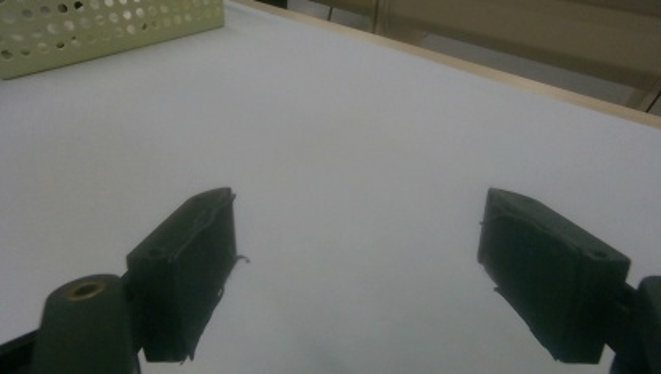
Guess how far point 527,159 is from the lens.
10.3 in
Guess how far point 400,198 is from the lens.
8.9 in
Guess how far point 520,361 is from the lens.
5.9 in
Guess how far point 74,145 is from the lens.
10.1 in
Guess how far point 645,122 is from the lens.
14.8 in
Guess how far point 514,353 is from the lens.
6.0 in
